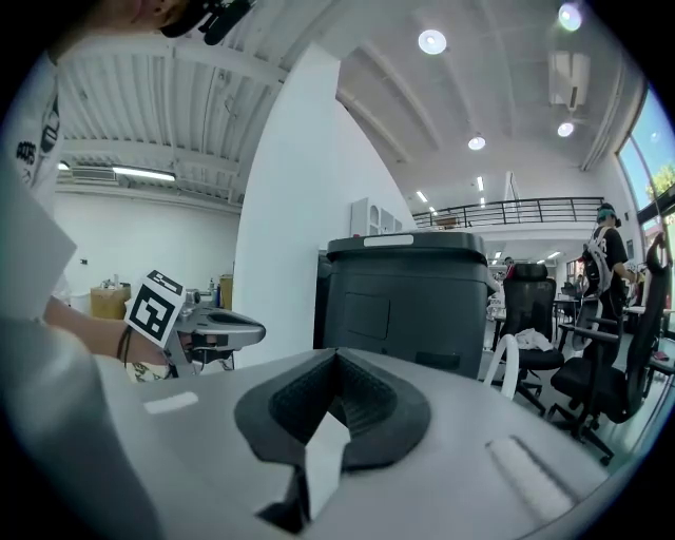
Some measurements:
Prompt: How much distance separates the camera from the point at x=281, y=152? (Unit: m) Round it. Digits only.
Response: 0.4

Prompt: Length of the straight line joining the point at x=213, y=194 and the point at x=227, y=203? (Unit: m) Round it. Digits only.
Response: 0.4

Prompt: Is the separation between the point at x=386, y=349 and the camera under 0.8 m? (yes/no)
Response: yes

Prompt: What is the distance between the camera and the point at x=484, y=265? (Unit: m) Round it. Digits only.
Response: 0.3

Prompt: How far away does the point at x=332, y=233 sit from the point where this was shot? (Unit: m) Round it. Digits only.
Response: 1.6

Prompt: Judge whether the point at x=213, y=194 lies more than 2 m away from the camera. (yes/no)
Response: yes

Prompt: What's the front-to-back distance from the point at x=227, y=203 to the point at x=441, y=208, relative to the camera? (Unit: m) Round it. Digits only.
Response: 1.8

